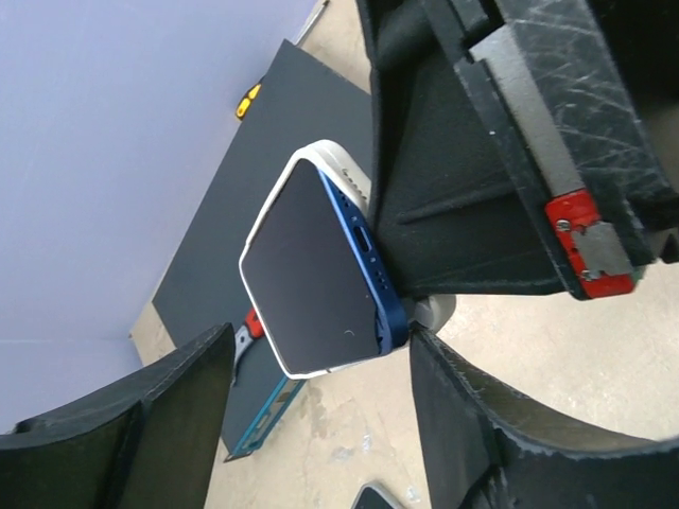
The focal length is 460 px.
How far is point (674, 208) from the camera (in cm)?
6.9
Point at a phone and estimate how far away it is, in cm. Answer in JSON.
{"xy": [317, 285], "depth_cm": 17.0}
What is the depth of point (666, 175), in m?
0.063
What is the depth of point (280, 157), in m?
0.553
